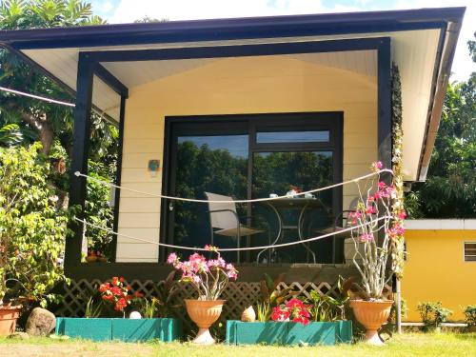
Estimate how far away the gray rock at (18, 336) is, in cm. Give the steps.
Opposite edges: (8, 336), (29, 338)
True size ≈ 17.0 cm
Apparent size = √((29 − 8)² + (338 − 336)²) = 21 px
Focal length ≈ 580 px
Distance = focal length × true size ÷ apparent size = 580 × 17.0 ÷ 21 = 469.5 cm
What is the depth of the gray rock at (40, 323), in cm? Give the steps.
Opposite edges: (26, 322), (56, 321)
True size ≈ 24.9 cm
Apparent size = √((56 − 26)² + (322 − 321)²) = 30 px
Distance = focal length × true size ÷ apparent size = 580 × 24.9 ÷ 30 = 481.4 cm
